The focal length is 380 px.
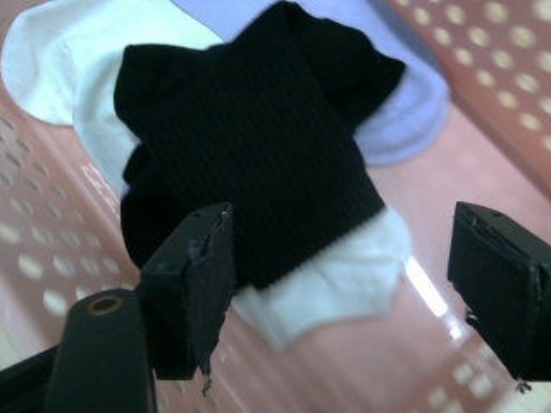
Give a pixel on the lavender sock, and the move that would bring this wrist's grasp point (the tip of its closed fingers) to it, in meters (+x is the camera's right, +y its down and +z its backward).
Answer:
(410, 121), offset (0.051, -0.050, -0.076)

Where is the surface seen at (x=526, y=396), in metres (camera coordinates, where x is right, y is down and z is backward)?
(0.119, 0.091, -0.167)

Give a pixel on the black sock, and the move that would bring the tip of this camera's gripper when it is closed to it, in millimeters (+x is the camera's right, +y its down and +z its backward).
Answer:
(262, 145), offset (-25, -34, -61)

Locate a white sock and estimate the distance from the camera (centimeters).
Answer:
[333, 284], 17.8 centimeters

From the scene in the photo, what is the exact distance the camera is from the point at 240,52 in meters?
0.178

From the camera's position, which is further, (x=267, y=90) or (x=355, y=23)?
(x=355, y=23)

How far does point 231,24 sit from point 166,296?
18.5cm

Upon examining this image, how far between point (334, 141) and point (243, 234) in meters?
0.060

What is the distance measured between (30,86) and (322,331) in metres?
0.200

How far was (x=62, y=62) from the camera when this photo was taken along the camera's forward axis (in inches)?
8.40

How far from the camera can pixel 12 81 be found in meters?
0.207

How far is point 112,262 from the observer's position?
0.184 metres

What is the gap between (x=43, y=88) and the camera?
0.697ft

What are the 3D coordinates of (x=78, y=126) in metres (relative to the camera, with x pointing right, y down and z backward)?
(-0.102, -0.042, -0.204)

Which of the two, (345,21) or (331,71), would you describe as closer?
(331,71)

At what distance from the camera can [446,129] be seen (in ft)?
0.629

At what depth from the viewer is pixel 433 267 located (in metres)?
0.180

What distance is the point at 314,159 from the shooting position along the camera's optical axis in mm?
170

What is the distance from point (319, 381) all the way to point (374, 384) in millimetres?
26
